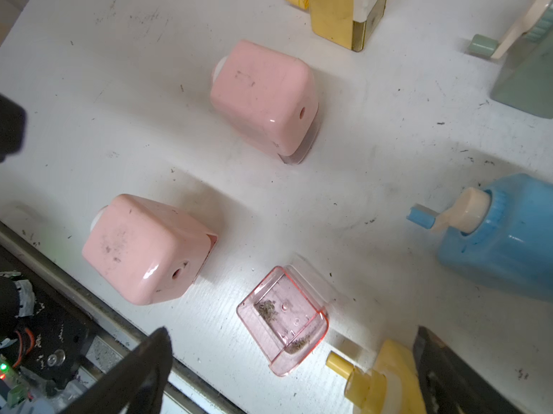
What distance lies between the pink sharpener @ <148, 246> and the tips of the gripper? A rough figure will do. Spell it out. twelve centimetres
